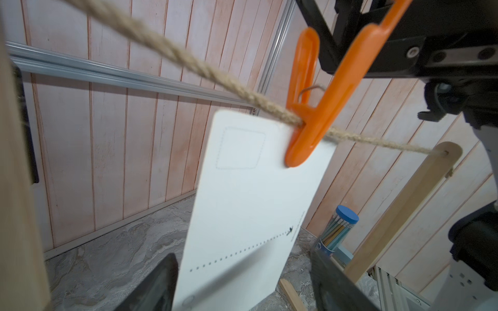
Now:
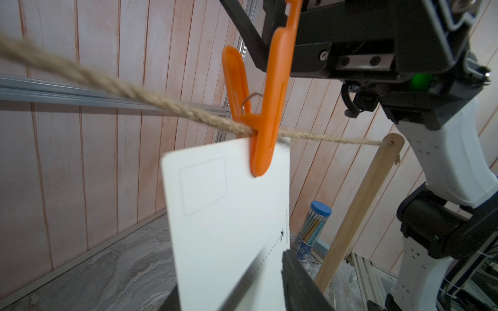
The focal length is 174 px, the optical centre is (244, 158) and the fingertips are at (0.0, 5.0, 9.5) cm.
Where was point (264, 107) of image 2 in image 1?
[322, 102]
